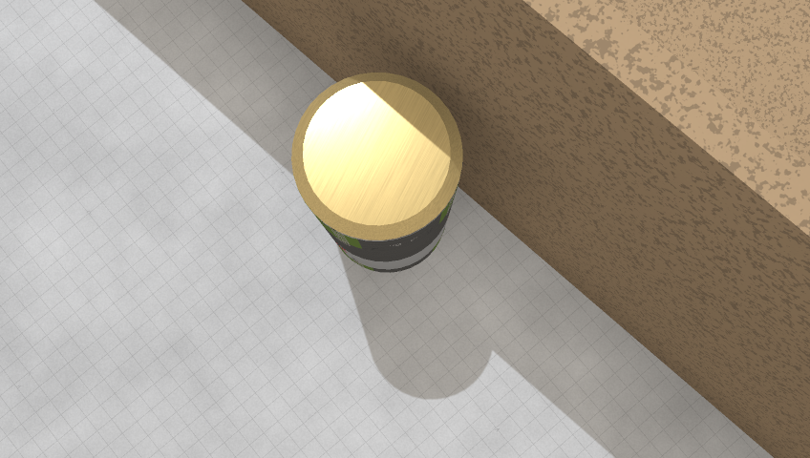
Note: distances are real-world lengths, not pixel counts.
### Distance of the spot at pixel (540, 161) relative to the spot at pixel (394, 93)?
0.05 metres

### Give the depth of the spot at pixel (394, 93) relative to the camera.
0.26 metres

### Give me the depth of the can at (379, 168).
0.26 metres

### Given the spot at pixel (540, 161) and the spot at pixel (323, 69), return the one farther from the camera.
The spot at pixel (323, 69)

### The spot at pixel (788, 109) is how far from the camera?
0.39 metres

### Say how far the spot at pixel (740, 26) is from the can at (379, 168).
0.23 metres

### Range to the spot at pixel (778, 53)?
0.40 metres

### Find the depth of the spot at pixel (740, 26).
0.40 metres

